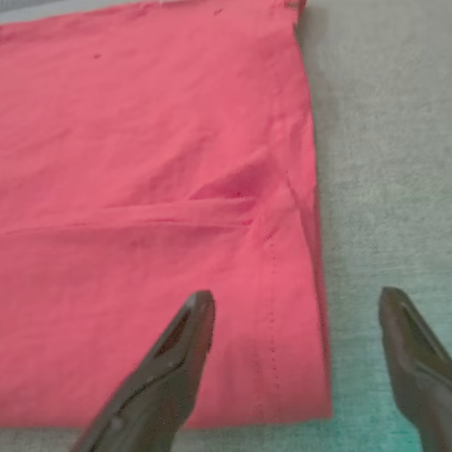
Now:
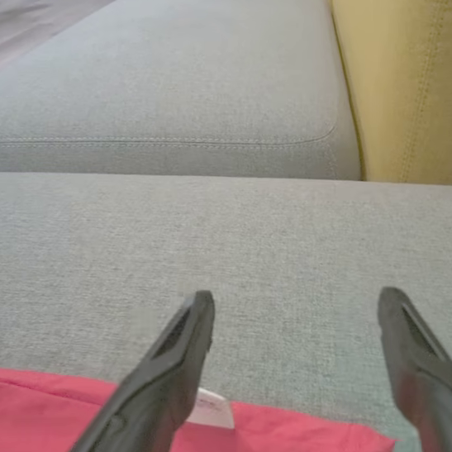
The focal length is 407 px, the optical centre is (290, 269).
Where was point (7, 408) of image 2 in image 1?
[39, 138]
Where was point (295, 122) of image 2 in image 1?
out of view
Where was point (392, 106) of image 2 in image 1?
out of view
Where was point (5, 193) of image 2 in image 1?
out of view
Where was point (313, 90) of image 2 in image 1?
out of view
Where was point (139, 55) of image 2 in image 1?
out of view
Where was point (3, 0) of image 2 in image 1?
out of view
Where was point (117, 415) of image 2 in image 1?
on the gripper
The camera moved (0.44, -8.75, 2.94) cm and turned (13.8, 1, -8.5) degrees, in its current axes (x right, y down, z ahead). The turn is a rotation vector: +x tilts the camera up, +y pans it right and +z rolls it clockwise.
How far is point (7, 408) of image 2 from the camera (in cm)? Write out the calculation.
Match in image 1: (39, 138)
Lens distortion: too large to triangulate
Depth ≈ 16.2 cm
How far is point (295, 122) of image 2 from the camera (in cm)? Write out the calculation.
Match in image 1: out of view, so can't triangulate
Depth ≈ 48.2 cm
